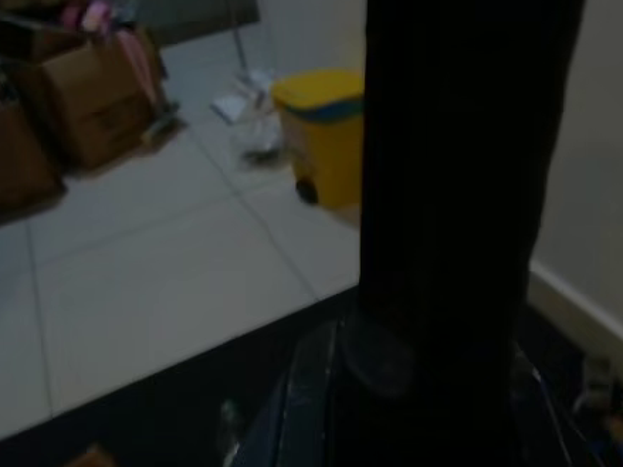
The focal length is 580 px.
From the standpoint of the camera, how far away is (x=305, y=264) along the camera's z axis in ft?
3.654

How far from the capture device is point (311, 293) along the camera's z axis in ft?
3.408

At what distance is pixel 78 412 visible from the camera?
0.907m

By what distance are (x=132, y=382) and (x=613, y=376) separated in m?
0.735

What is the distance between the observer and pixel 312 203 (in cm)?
130.0

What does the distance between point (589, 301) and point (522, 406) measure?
0.830 meters

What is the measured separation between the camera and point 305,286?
1058mm

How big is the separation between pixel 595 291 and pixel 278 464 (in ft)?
2.764

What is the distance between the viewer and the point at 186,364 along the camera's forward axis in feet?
3.092

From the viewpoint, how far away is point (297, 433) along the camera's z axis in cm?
6.8

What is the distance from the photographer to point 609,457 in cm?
63.8

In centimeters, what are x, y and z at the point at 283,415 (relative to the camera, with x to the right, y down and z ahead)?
(-0.4, 2.3, 7.2)

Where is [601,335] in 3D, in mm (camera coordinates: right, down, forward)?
(418, 147, 785)

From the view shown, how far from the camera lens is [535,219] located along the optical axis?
73 mm

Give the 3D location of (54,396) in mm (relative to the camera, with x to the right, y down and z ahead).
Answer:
(-415, 266, 953)
